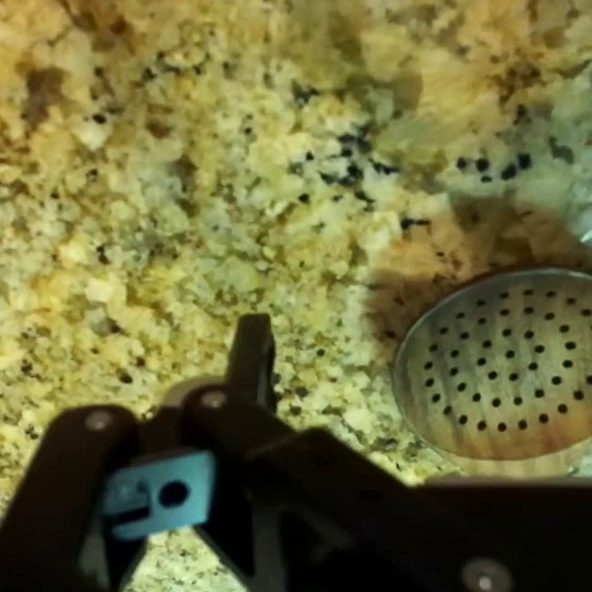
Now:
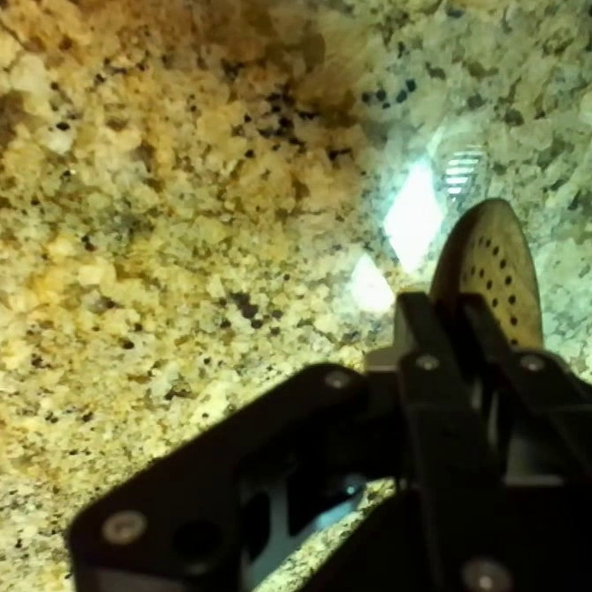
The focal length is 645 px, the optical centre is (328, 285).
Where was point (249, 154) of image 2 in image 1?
[303, 198]
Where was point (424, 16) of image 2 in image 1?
[560, 78]
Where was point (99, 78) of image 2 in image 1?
[149, 73]
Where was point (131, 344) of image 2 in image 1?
[129, 378]
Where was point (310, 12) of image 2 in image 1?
[411, 45]
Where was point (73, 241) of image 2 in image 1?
[87, 248]
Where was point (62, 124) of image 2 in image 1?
[99, 116]
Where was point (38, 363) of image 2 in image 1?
[27, 371]
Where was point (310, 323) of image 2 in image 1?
[339, 413]
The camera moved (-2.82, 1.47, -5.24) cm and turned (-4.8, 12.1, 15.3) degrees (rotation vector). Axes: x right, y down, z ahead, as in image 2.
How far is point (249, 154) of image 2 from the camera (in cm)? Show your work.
Same point in image 1: (303, 198)
Lens distortion: small
Corrected for the turn = (303, 198) rotated by (4.8, -12.1, -15.3) degrees = (132, 168)
Shift in x = 132 − 249 = -117 px
Pixels from centre = 132 − 328 = -196 px
Depth = (focal length × move right − pixels from centre × move ahead) / shift = (645 × (-2.82) − (-196) × (-5.24)) / (-117) = (-1818.9 − 1027.04) / (-117) = -2845.94 / (-117) = 24.3 cm
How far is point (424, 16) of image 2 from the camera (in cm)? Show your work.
Same point in image 1: (560, 78)
Lens distortion: small
Corrected for the turn = (560, 78) rotated by (4.8, -12.1, -15.3) degrees = (354, -9)
Shift in x = 354 − 424 = -70 px
Pixels from centre = 354 − 328 = 26 px
Depth = (focal length × move right − pixels from centre × move ahead) / shift = (645 × (-2.82) − 26 × (-5.24)) / (-70) = (-1818.9 − (-136.24)) / (-70) = -1682.66 / (-70) = 24.0 cm
